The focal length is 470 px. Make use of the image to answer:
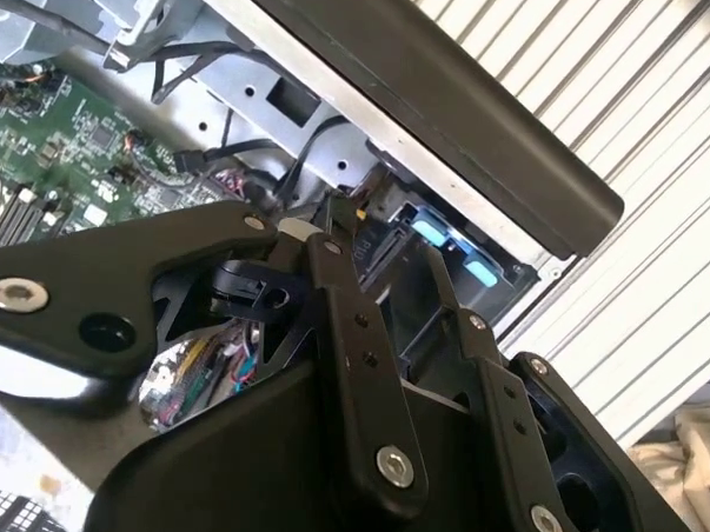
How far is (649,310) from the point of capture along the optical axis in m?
0.392

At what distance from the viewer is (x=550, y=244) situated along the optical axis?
19.6 centimetres

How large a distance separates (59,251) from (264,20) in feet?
0.417

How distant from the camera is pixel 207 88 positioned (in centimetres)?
24.0

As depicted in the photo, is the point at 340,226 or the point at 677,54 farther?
the point at 677,54

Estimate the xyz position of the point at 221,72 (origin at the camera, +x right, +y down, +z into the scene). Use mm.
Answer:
(-68, -99, 236)

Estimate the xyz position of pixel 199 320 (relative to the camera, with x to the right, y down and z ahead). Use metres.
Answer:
(-0.034, 0.012, 0.104)

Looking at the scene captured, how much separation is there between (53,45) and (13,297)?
250 millimetres

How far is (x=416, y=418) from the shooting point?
8.3cm

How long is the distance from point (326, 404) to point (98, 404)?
3.3 centimetres

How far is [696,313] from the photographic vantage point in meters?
0.392

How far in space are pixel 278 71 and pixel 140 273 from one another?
0.169 meters

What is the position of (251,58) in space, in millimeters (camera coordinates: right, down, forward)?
(-50, -101, 225)

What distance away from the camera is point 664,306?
390mm

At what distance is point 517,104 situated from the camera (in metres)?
0.182

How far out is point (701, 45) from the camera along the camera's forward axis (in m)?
0.321

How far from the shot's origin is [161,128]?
33.1 cm

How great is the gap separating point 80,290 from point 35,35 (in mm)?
234

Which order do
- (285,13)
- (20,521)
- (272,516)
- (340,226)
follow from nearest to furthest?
(272,516)
(340,226)
(285,13)
(20,521)

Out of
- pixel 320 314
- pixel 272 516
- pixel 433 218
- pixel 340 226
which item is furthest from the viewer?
pixel 433 218

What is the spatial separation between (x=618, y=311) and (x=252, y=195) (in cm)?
31.7

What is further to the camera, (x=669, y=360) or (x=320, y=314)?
(x=669, y=360)

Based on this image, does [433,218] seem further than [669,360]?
No
